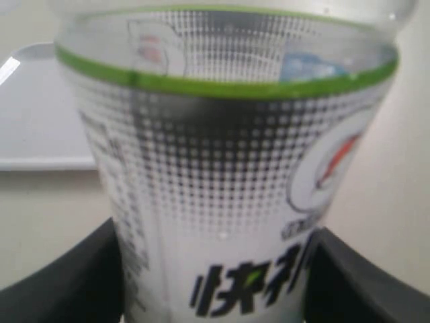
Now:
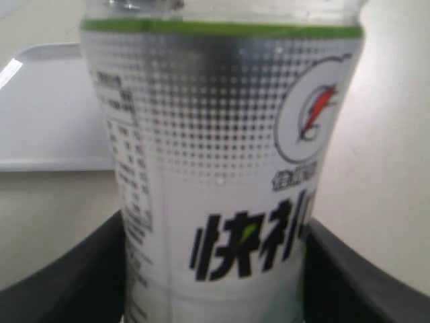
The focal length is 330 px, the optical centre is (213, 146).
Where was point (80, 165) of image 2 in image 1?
[79, 164]
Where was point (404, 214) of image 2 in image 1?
[407, 213]
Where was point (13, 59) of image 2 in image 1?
[11, 57]
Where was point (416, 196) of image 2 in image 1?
[418, 194]
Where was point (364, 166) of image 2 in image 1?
[366, 164]
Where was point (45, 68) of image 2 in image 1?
[43, 66]
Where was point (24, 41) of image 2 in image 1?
[22, 39]
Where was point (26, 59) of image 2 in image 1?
[23, 58]
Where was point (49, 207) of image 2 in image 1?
[47, 206]
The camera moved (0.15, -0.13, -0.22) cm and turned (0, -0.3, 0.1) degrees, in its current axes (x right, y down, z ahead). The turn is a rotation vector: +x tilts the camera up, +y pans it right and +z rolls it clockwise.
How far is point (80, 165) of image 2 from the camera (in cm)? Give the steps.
Match in image 1: (79, 164)
Lens distortion: small
With the camera's turn undone = (79, 164) rotated by (0, 0.3, -0.1) degrees = (81, 164)
Disparity in x = 81 - 80 = 1 px, too small to triangulate
Depth by eye: about 26.6 cm
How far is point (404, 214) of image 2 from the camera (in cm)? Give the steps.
Match in image 1: (407, 213)
Lens distortion: small
With the camera's turn undone = (407, 213) rotated by (0, 0.3, -0.1) degrees = (409, 213)
Disparity in x = 409 - 404 = 5 px, too small to triangulate
Depth by eye: about 21.1 cm
